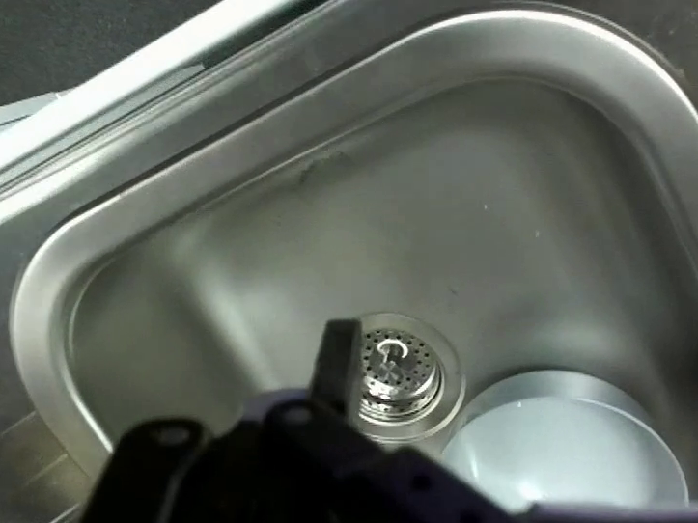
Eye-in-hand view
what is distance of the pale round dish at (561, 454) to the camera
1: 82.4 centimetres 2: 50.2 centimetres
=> 2
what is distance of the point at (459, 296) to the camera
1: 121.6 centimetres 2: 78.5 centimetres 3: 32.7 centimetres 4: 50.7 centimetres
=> 4
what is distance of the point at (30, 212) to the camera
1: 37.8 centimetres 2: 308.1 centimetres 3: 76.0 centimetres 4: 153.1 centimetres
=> 1
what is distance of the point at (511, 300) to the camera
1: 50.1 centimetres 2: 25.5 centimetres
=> 1
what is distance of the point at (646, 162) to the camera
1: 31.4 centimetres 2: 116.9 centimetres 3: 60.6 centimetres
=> 1
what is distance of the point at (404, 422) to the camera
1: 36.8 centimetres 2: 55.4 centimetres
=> 2
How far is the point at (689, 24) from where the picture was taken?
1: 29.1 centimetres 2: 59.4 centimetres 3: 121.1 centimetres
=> 1
